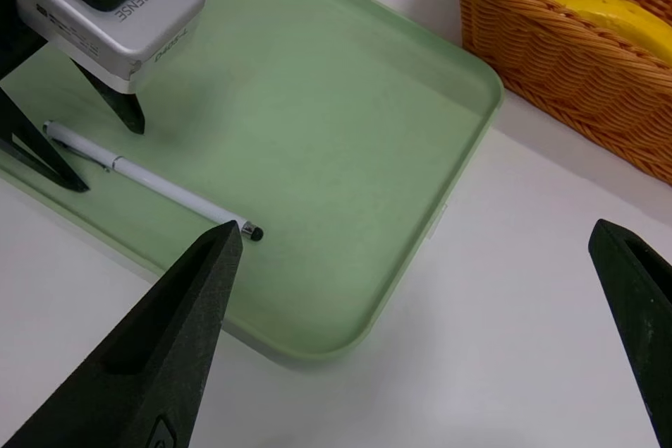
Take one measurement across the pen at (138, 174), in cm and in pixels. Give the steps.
True size ≈ 13.8 cm
Edge pixels: (45, 126), (260, 238)
Apparent size = √((260 - 45)² + (238 - 126)²) = 242 px
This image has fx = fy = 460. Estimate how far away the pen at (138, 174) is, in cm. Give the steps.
Depth = focal length × true size / apparent size = 460 × 13.8 / 242 = 26.2 cm
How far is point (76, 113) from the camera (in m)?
0.271
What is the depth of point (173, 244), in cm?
24.7
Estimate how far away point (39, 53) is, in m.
0.285
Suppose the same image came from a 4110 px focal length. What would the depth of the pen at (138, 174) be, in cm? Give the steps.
Depth = focal length × true size / apparent size = 4110 × 13.8 / 242 = 234.4 cm
